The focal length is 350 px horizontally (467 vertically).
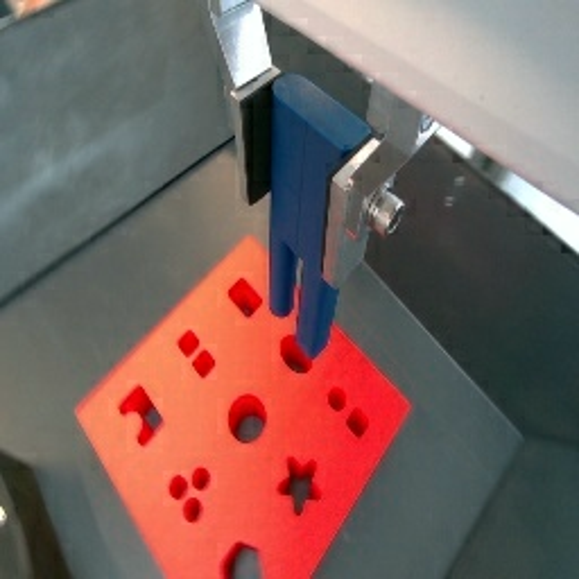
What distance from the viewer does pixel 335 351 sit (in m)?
0.364

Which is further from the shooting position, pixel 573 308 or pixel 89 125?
pixel 89 125

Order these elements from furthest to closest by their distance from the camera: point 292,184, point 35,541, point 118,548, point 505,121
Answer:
1. point 118,548
2. point 35,541
3. point 292,184
4. point 505,121

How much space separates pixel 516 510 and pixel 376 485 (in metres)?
0.130

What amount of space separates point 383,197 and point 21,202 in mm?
488

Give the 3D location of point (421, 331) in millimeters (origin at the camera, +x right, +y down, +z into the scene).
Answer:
(170, 38, 430)

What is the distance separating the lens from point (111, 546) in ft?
1.093

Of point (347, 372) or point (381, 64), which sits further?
point (347, 372)

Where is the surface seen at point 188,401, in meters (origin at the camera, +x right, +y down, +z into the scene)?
(-0.091, 0.081, 0.340)

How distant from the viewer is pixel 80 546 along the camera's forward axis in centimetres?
33.3

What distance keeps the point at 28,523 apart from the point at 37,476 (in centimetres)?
6.1

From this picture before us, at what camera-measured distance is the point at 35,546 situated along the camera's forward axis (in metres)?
0.298

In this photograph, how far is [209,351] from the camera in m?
0.362

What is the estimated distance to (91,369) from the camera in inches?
15.91

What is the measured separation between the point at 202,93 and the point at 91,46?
15.1 cm

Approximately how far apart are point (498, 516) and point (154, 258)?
445 millimetres

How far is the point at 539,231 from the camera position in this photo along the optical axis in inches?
12.31

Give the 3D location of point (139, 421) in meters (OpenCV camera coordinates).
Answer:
(-0.136, 0.094, 0.332)

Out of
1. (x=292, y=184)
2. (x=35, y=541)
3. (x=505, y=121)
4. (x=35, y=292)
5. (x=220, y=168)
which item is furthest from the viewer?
(x=220, y=168)

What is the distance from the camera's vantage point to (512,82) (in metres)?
0.058

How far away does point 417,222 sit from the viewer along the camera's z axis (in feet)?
1.308
